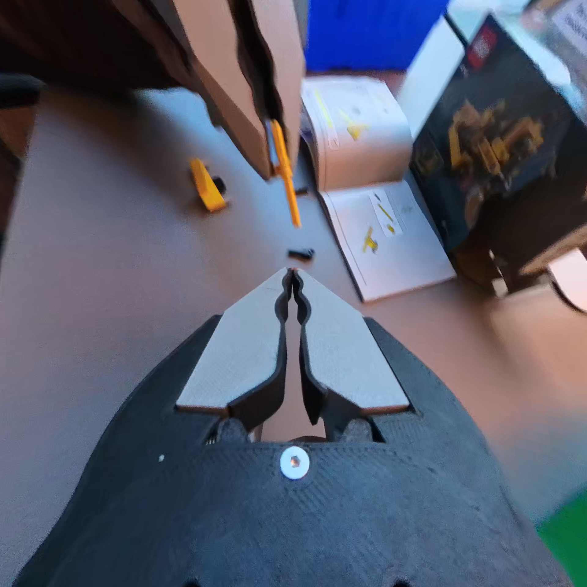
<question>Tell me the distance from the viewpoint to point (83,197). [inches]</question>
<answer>8.4 inches</answer>
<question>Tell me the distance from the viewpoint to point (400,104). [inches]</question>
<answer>12.9 inches</answer>
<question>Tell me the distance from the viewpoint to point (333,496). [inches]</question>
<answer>1.8 inches</answer>
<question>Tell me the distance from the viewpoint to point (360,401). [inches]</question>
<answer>2.6 inches</answer>
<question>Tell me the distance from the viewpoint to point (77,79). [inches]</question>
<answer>9.4 inches</answer>
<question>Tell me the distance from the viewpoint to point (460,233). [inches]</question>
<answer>8.8 inches</answer>
